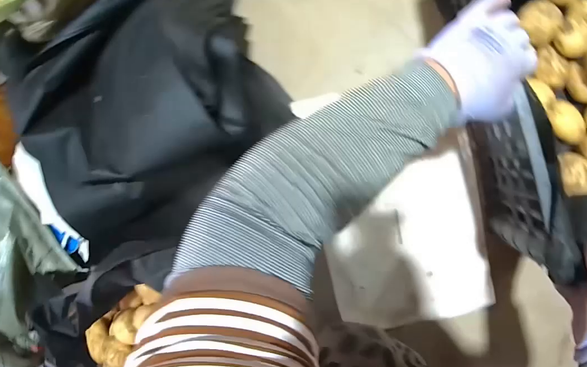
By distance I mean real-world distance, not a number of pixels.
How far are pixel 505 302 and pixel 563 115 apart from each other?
374mm

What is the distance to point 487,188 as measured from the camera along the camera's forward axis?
52.3cm

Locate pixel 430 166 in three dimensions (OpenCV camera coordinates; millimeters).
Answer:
(236, -29, 562)

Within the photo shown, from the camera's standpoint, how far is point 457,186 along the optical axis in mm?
553

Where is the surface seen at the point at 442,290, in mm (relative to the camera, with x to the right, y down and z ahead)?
(273, 206, 581)

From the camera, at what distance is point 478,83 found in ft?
0.844

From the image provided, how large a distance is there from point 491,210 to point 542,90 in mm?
231

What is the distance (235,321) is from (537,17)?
61.9 centimetres

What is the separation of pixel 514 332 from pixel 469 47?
0.594 metres

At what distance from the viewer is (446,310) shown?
58.1cm

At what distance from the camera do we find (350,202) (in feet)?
0.849

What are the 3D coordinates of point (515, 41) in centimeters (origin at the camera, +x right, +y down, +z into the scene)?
(19.8, -13.5, 24.8)

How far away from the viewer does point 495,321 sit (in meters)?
0.551

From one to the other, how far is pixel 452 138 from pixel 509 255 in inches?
9.78

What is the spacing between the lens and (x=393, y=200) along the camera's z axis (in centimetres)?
59.1

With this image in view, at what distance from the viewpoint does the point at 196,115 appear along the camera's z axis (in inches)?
17.60

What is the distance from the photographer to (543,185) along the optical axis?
0.908 ft
